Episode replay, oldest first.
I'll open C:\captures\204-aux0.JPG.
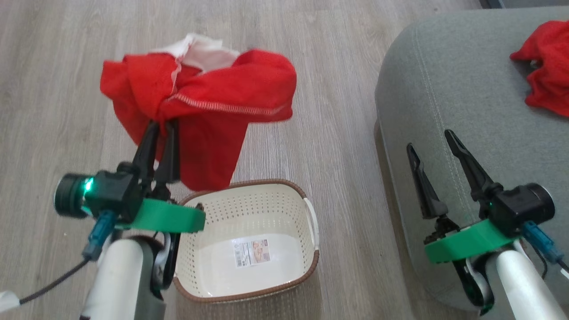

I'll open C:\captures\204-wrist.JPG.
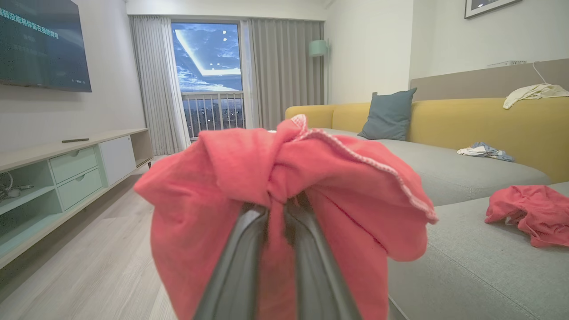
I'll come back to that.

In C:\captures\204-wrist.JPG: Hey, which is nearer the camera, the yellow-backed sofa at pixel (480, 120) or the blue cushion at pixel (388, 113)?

The yellow-backed sofa.

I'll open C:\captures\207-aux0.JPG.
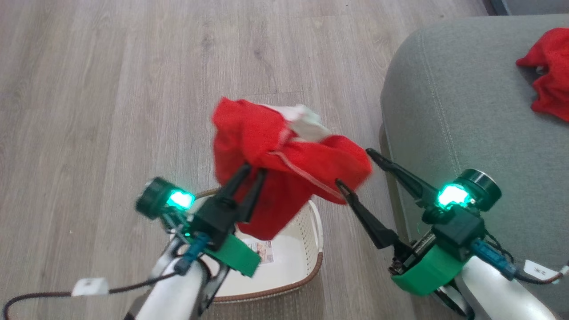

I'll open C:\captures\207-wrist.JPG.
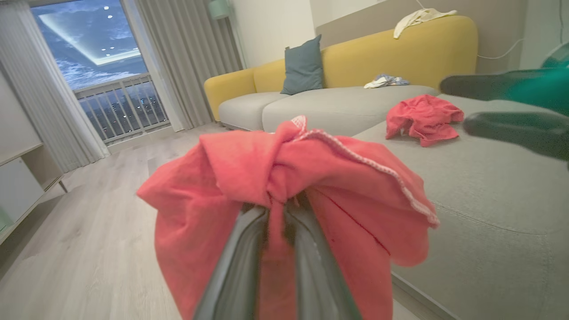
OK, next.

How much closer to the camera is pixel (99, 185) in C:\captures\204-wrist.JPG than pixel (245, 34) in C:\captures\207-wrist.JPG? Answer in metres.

2.16 metres.

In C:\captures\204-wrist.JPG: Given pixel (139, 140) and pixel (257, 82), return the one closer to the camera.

Pixel (139, 140).

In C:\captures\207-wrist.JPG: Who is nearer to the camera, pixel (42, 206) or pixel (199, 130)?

Pixel (42, 206).

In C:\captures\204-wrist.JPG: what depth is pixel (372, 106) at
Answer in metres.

2.10 metres.

